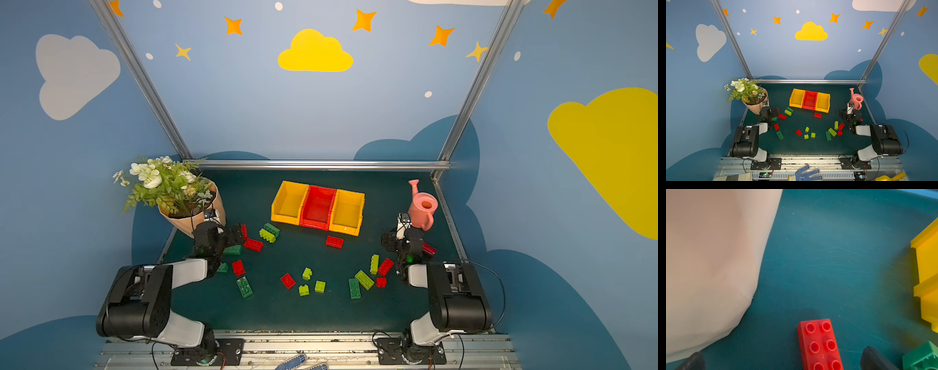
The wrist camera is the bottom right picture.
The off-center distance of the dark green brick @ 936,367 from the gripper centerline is 5 inches right.
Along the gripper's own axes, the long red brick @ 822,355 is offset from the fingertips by 2 inches right, 2 inches down and 1 inch forward.
